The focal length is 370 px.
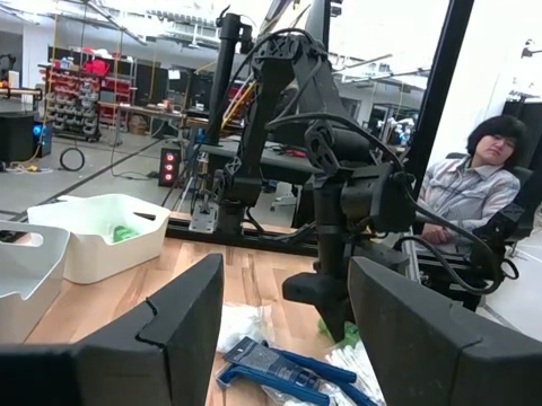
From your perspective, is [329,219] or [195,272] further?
[329,219]

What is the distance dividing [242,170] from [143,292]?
0.289m

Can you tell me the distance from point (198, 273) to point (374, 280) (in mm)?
43

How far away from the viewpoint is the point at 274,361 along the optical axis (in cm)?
41.2

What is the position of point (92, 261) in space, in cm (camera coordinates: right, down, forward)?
(-25.6, 8.3, 50.7)

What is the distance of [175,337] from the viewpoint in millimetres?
61

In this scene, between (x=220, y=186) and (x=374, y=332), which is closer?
(x=374, y=332)

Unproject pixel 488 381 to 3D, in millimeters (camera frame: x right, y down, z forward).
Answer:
(31, 26, 53)

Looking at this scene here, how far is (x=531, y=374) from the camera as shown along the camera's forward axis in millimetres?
46

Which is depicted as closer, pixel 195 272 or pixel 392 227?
pixel 195 272

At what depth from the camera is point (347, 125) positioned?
42.4 cm

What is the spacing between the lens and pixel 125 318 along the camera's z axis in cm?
6.6

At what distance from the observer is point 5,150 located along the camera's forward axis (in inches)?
117.56

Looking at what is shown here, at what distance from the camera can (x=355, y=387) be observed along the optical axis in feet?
1.325

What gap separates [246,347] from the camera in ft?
1.420

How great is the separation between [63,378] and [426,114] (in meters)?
0.740

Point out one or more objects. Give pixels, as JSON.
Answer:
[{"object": "table", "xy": [157, 283]}]
